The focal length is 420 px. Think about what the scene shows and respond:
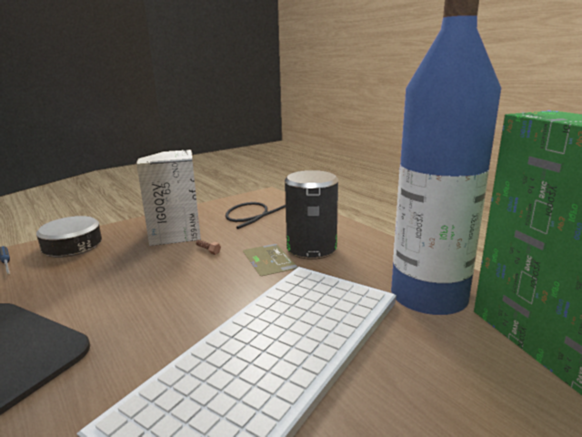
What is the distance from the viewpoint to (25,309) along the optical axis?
465 millimetres

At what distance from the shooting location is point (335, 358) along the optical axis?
1.225 ft

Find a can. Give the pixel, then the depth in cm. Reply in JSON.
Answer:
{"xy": [311, 214], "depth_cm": 55.7}

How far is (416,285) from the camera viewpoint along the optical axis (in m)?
0.453

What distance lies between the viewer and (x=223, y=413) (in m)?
0.314

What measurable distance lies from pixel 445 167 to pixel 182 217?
0.394 metres

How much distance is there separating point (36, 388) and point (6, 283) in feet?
0.790

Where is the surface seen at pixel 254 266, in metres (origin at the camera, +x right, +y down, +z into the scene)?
(-0.050, 0.065, 0.569)

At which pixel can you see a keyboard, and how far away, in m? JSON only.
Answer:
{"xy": [255, 365], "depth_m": 0.364}

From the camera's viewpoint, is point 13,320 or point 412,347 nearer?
point 412,347

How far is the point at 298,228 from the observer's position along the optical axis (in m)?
0.570

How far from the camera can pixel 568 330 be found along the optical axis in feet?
1.140

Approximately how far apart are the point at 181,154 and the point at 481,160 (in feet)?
1.406

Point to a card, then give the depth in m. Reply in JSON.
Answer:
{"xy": [269, 259], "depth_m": 0.586}

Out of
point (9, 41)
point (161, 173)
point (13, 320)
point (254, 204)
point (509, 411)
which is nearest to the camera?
point (509, 411)

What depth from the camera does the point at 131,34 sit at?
0.486 m

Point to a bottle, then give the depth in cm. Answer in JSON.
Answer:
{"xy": [445, 166], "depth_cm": 39.8}

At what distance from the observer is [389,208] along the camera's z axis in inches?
101.58

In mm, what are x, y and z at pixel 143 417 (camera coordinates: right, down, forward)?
(-110, 148, 313)

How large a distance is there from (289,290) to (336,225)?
0.144 metres

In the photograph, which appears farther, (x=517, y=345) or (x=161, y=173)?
(x=161, y=173)
